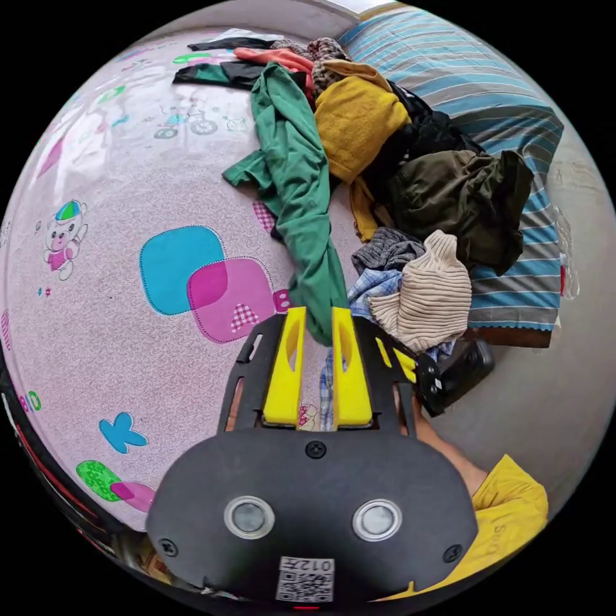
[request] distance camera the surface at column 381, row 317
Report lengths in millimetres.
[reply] 436 millimetres from the camera.
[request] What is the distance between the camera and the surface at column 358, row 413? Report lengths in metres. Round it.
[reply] Close to 0.06 metres.
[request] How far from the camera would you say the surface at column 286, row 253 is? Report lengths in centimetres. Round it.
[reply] Roughly 35 centimetres from the viewpoint.
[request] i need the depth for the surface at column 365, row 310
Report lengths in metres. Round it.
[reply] Close to 0.44 metres.
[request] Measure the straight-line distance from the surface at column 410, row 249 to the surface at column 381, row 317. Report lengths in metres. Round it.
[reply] My estimate is 0.27 metres.
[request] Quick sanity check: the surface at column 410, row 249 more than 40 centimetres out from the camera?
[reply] Yes
